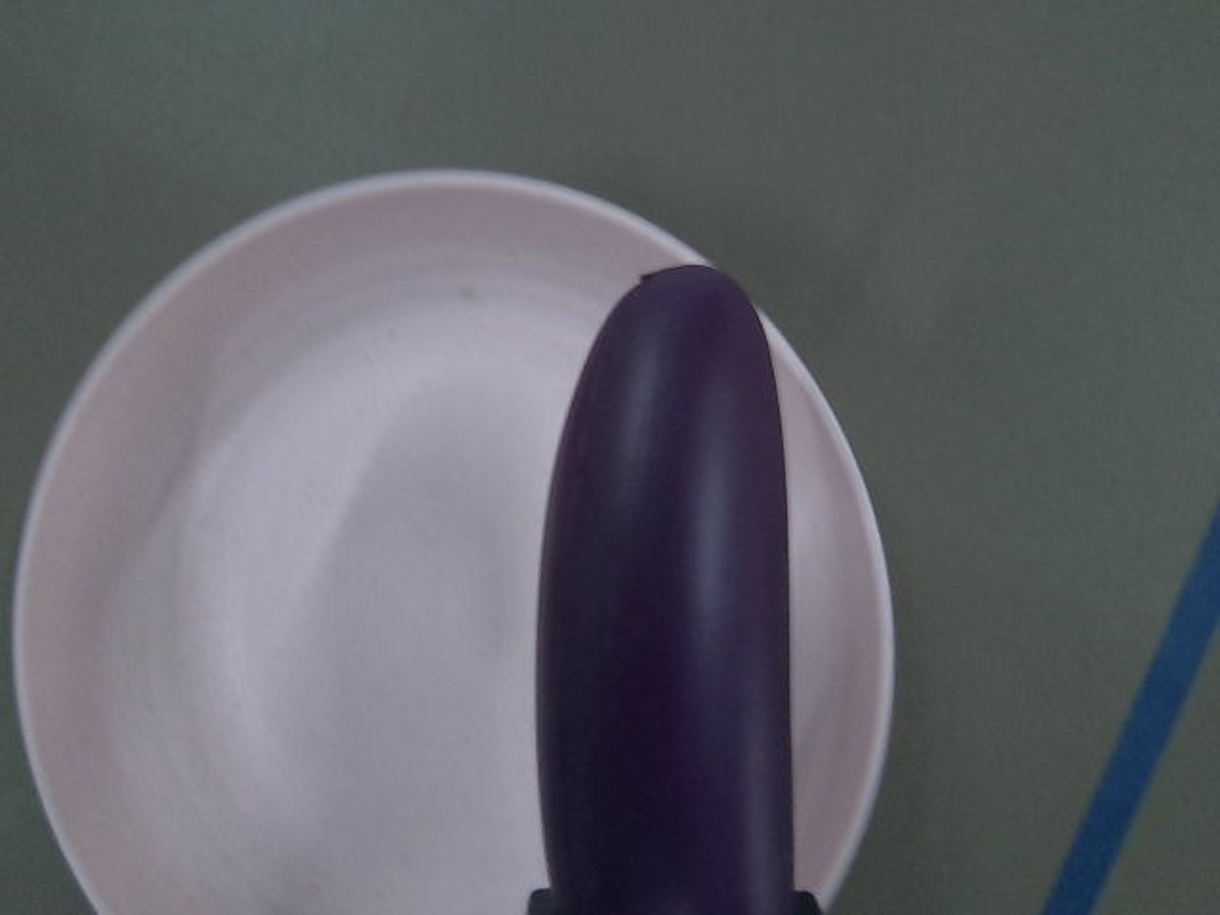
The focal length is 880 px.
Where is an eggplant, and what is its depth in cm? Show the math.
Position in the image: (662, 595)
Opposite edges: (540, 589), (786, 589)
Apparent span = 786 - 540 = 246 px
True span ≈ 3.8 cm
Distance from the camera = focal length * true span / apparent span = 880 * 3.8 / 246 = 13.6 cm
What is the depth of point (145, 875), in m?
0.202
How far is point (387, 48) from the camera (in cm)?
24.2
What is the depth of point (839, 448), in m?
0.193
